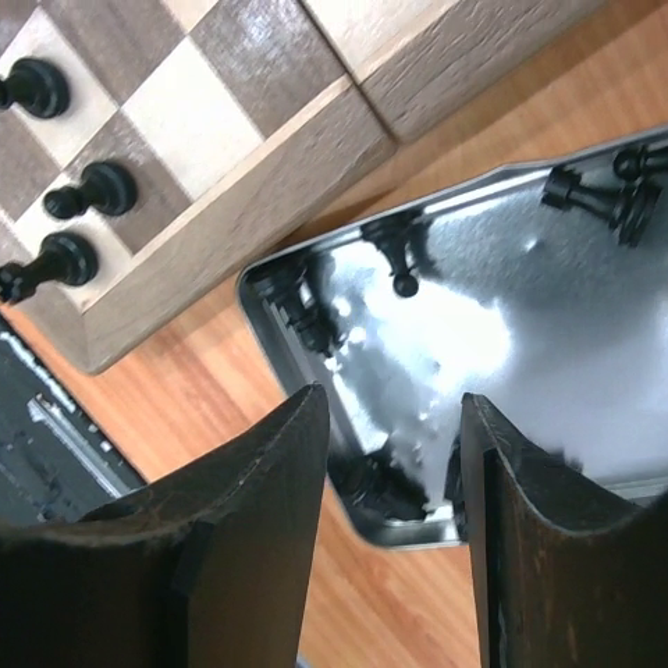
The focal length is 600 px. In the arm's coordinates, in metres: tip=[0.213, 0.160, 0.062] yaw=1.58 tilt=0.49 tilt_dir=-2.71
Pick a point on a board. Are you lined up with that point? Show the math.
Board: at (219, 100)
Where the gripper would land: (430, 325)
Gap right in the image ≈ -0.049 m
Gap up in the image ≈ 0.069 m
Image right, in the arm's axes = (cos(yaw), sin(yaw)) = (cos(1.58), sin(1.58)) = (-0.009, 1.000)
Image up, in the arm's axes = (-sin(yaw), cos(yaw)) = (-1.000, -0.009)
Move = gap right × image right + gap up × image up = -0.049 × (-0.009, 1.000) + 0.069 × (-1.000, -0.009) = (-0.069, -0.050) m
New position = tip + move = (0.213, 0.160) + (-0.069, -0.050) = (0.144, 0.110) m
Distance to move = √((-0.069)² + (-0.050)²) = 0.085 m
Lined up (within 0.02 m)? 0.085 ≥ 0.02, so no
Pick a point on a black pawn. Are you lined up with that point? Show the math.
Black pawn: at (34, 86)
Where the gripper would land: (430, 325)
Gap right in the image ≈ -0.100 m
Gap up in the image ≈ 0.074 m
Image right, in the arm's axes = (cos(yaw), sin(yaw)) = (cos(1.58), sin(1.58)) = (-0.009, 1.000)
Image up, in the arm's axes = (-sin(yaw), cos(yaw)) = (-1.000, -0.009)
Move = gap right × image right + gap up × image up = -0.100 × (-0.009, 1.000) + 0.074 × (-1.000, -0.009) = (-0.073, -0.101) m
New position = tip + move = (0.213, 0.160) + (-0.073, -0.101) = (0.140, 0.059) m
Distance to move = √((-0.073)² + (-0.101)²) = 0.125 m
Lined up (within 0.02 m)? 0.125 ≥ 0.02, so no
